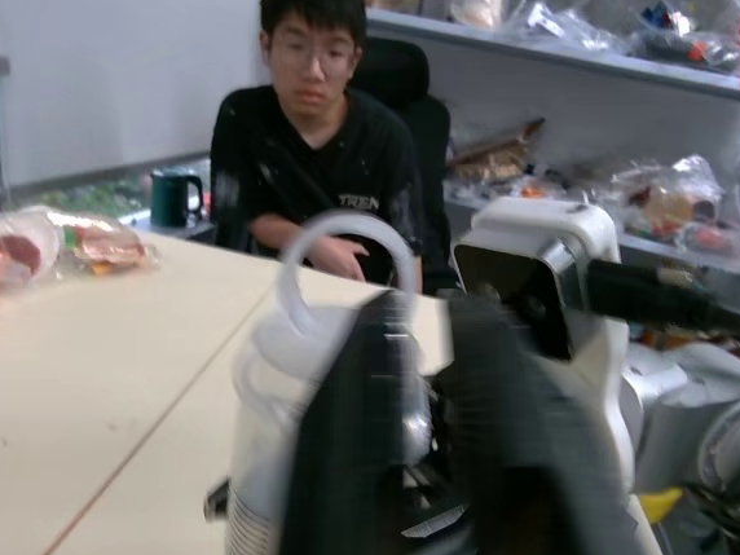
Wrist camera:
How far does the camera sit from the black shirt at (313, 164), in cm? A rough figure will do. 96
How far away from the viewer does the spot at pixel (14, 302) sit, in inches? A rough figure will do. 19
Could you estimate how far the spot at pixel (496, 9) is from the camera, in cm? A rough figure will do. 134
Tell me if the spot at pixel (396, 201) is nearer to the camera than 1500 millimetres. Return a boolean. true
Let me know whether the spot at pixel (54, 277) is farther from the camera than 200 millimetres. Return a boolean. true
